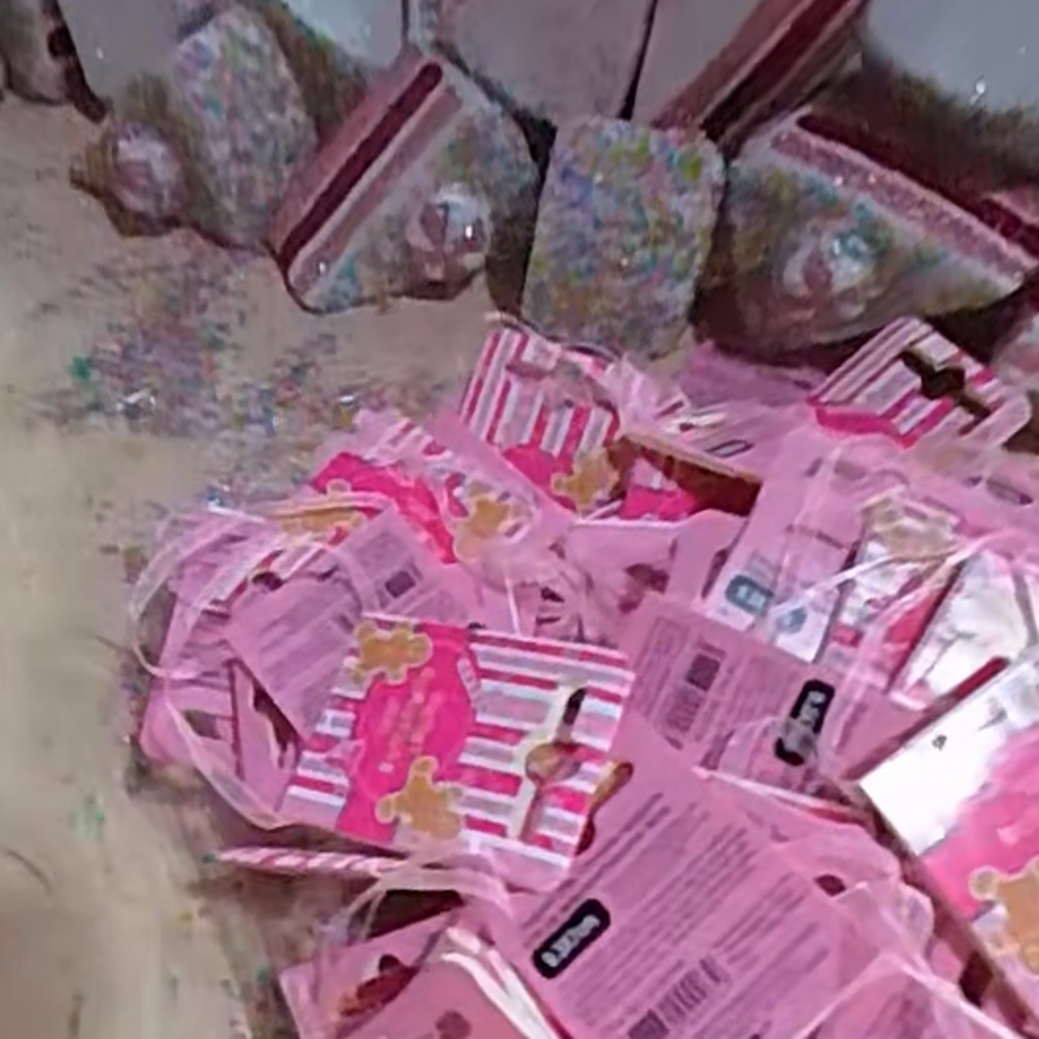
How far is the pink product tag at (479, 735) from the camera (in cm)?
22.1
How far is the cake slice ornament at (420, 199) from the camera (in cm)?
42.0
